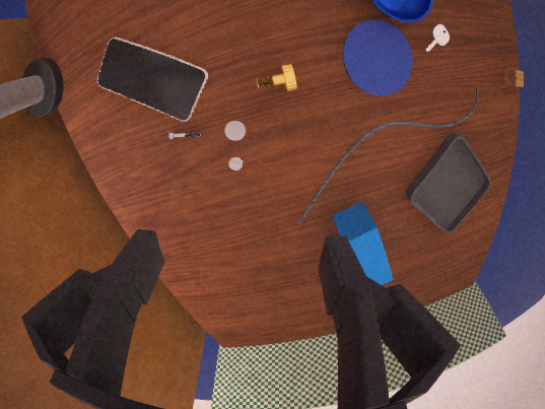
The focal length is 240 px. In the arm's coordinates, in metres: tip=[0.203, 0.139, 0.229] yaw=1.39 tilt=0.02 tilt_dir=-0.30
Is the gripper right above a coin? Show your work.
Coin: pixel (234, 130)
Spot straight below the gripper: (254, 132)
Error right in the picture ~ -0.023 m
Error up in the picture ~ 0.002 m
Picture right, in the arm's axes = (cos(yaw), sin(yaw)) = (cos(1.39), sin(1.39)) = (0.180, 0.984)
Picture up, in the arm's axes = (-sin(yaw), cos(yaw)) = (-0.984, 0.180)
Move = error right * picture right + error up * picture up = -0.023 * (0.180, 0.984) + 0.002 * (-0.984, 0.180) = (-0.006, -0.022) m
Goal = tip + move = (0.203, 0.139) + (-0.006, -0.022) = (0.197, 0.117) m
Length of the move = sqrt((-0.006)**2 + (-0.022)**2) = 0.023 m
Lined up (within 0.02 m)? 0.023 >= 0.02, so no
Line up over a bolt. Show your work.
Bolt: pixel (280, 79)
Spot straight below the gripper: (254, 132)
Error right in the picture ~ 0.029 m
Error up in the picture ~ 0.065 m
Picture right, in the arm's axes = (cos(yaw), sin(yaw)) = (cos(1.39), sin(1.39)) = (0.180, 0.984)
Picture up, in the arm's axes = (-sin(yaw), cos(yaw)) = (-0.984, 0.180)
Move = error right * picture right + error up * picture up = 0.029 * (0.180, 0.984) + 0.065 * (-0.984, 0.180) = (-0.059, 0.040) m
Goal = tip + move = (0.203, 0.139) + (-0.059, 0.040) = (0.144, 0.179) m
Length of the move = sqrt((-0.059)**2 + 0.040**2) = 0.071 m
Lined up to begin with (within 0.02 m)? 0.071 >= 0.02, so no
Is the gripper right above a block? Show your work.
Block: pixel (364, 242)
Spot straight below the gripper: (254, 132)
Error right in the picture ~ 0.145 m
Error up in the picture ~ -0.117 m
Picture right, in the arm's axes = (cos(yaw), sin(yaw)) = (cos(1.39), sin(1.39)) = (0.180, 0.984)
Picture up, in the arm's axes = (-sin(yaw), cos(yaw)) = (-0.984, 0.180)
Move = error right * picture right + error up * picture up = 0.145 * (0.180, 0.984) + (-0.117) * (-0.984, 0.180) = (0.141, 0.122) m
Goal = tip + move = (0.203, 0.139) + (0.141, 0.122) = (0.344, 0.261) m
Length of the move = sqrt(0.141**2 + 0.122**2) = 0.186 m
Lined up (within 0.02 m)? 0.186 >= 0.02, so no
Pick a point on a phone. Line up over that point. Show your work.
Phone: pixel (151, 78)
Spot straight below the gripper: (254, 132)
Error right in the picture ~ -0.120 m
Error up in the picture ~ 0.073 m
Picture right, in the arm's axes = (cos(yaw), sin(yaw)) = (cos(1.39), sin(1.39)) = (0.180, 0.984)
Picture up, in the arm's axes = (-sin(yaw), cos(yaw)) = (-0.984, 0.180)
Move = error right * picture right + error up * picture up = -0.120 * (0.180, 0.984) + 0.073 * (-0.984, 0.180) = (-0.093, -0.105) m
Goal = tip + move = (0.203, 0.139) + (-0.093, -0.105) = (0.110, 0.034) m
Length of the move = sqrt((-0.093)**2 + (-0.105)**2) = 0.140 m
Lined up to begin with (within 0.02 m)? 0.140 >= 0.02, so no
